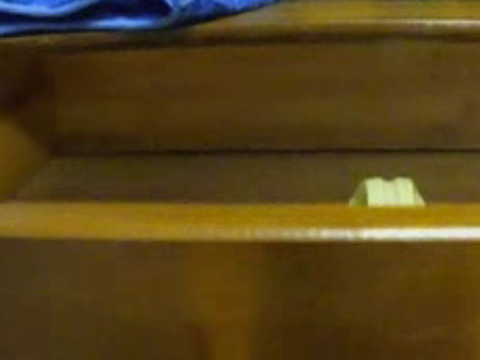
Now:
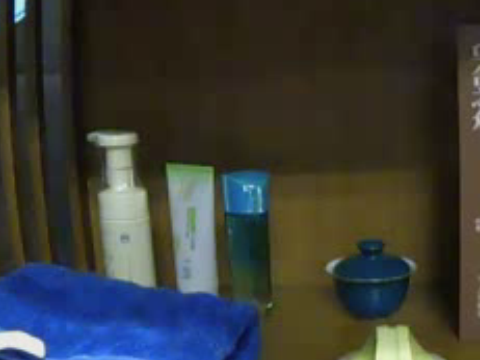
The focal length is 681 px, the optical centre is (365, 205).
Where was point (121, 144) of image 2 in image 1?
out of view
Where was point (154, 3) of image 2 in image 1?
out of view
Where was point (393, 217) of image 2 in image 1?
out of view
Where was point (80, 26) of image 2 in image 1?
out of view
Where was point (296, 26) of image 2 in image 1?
out of view
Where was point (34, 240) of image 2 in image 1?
out of view
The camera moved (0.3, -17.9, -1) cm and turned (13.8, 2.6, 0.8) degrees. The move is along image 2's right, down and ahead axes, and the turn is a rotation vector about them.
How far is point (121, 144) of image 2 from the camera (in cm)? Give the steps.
Match in image 1: out of view, so can't triangulate
Depth by eye ≈ 53.0 cm
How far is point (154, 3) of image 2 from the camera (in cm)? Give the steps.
Match in image 1: out of view, so can't triangulate
Depth by eye ≈ 61.4 cm
